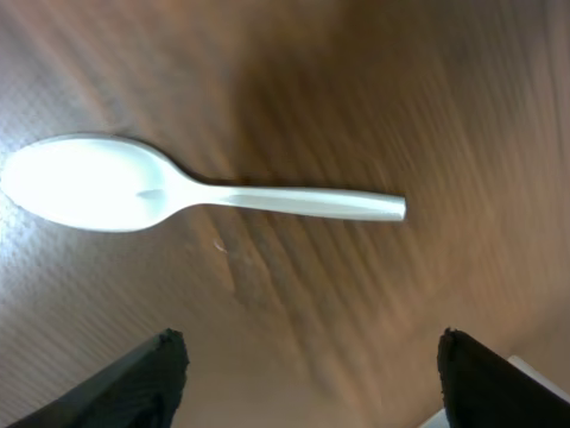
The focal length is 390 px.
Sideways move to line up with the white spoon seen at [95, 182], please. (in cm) 8.1 cm left
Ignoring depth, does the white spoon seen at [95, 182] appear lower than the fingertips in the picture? no
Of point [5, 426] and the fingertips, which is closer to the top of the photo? the fingertips
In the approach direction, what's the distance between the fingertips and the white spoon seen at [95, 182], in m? 0.068 m
